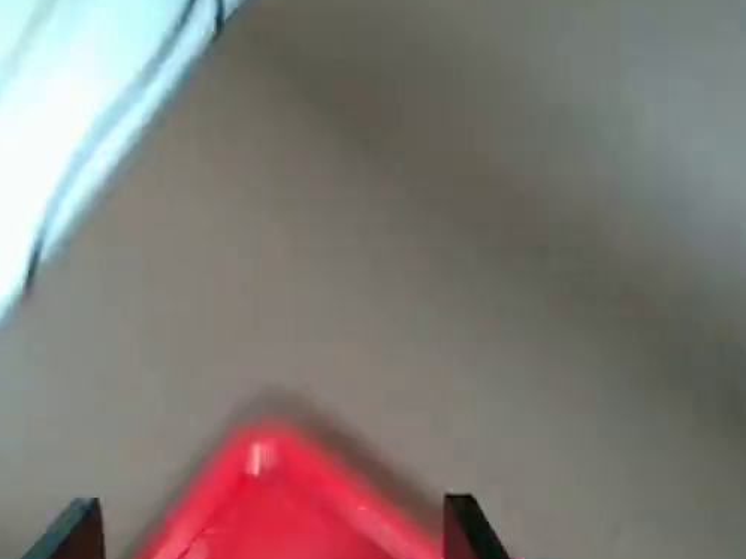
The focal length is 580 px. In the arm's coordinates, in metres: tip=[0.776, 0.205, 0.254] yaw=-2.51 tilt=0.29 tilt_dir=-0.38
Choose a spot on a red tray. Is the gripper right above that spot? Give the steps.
Red tray: at (281, 556)
Spot straight below the gripper: (356, 422)
Error right in the image ≈ -0.051 m
Error up in the image ≈ -0.090 m
Image right, in the arm's axes = (cos(yaw), sin(yaw)) = (cos(-2.51), sin(-2.51)) = (-0.807, -0.590)
Image up, in the arm's axes = (-sin(yaw), cos(yaw)) = (0.590, -0.807)
Move = error right · image right + error up · image up = -0.051 · (-0.807, -0.590) + (-0.090) · (0.590, -0.807) = (-0.012, 0.103) m
Target = tip + move = (0.776, 0.205) + (-0.012, 0.103) = (0.764, 0.308) m
Distance to move = √((-0.012)² + 0.103²) = 0.104 m
Lined up (within 0.02 m)? 0.104 ≥ 0.02, so no
